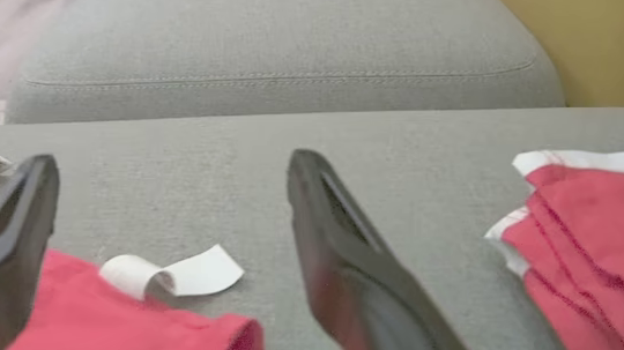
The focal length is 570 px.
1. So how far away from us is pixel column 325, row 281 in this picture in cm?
8.8
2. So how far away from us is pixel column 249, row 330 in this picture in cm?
20.0
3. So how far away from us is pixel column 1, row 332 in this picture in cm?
7.2
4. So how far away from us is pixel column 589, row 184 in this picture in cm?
25.4
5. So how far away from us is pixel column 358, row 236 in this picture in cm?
9.2
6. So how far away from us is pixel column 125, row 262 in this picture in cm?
22.7
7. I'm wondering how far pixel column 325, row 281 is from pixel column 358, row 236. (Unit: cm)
0.9
